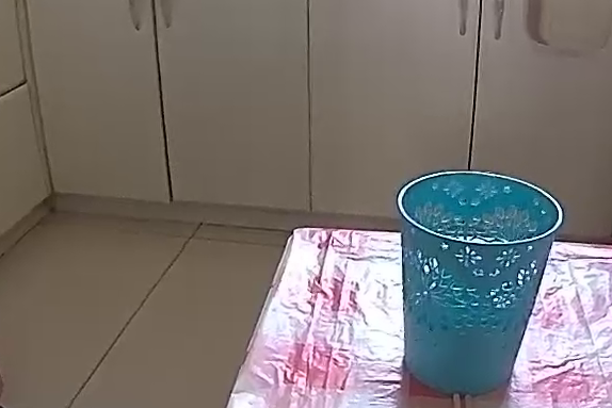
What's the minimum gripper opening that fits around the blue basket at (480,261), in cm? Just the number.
11.1
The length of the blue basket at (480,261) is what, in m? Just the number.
0.193
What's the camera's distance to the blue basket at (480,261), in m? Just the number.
0.473
